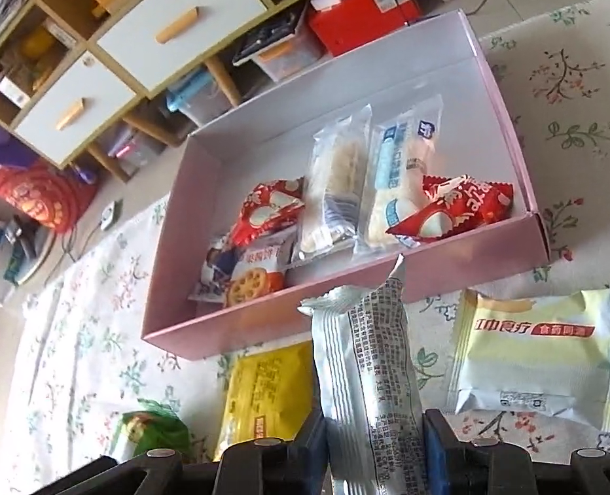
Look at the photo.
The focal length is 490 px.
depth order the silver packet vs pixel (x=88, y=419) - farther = pixel (x=88, y=419)
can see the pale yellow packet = Yes.
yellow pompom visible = No.
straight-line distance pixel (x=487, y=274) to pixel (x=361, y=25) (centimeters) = 91.4
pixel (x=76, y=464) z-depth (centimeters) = 36.2
